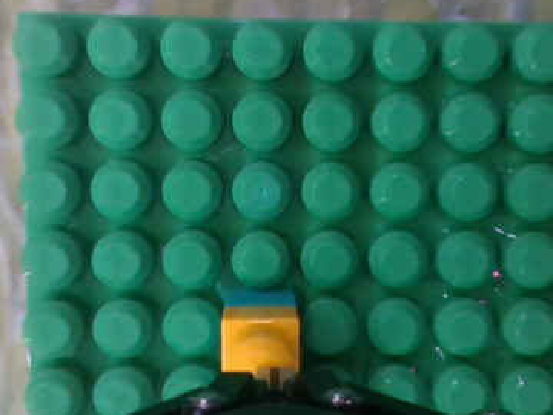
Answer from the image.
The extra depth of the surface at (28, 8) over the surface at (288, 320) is 78 mm.
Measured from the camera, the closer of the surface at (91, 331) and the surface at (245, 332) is the surface at (245, 332).
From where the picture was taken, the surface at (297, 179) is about 317 mm away.
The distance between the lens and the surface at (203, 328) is 317 mm.
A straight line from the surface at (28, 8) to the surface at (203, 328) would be 188 mm long.
